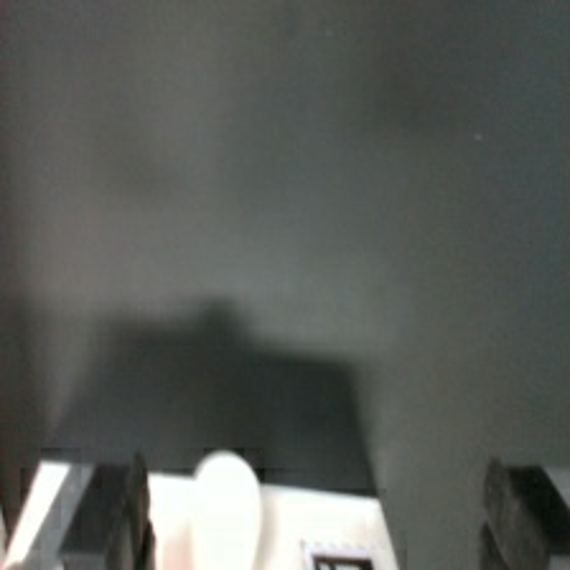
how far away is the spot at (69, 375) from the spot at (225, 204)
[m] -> 0.055 m
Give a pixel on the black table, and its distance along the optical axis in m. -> (281, 204), 0.114 m
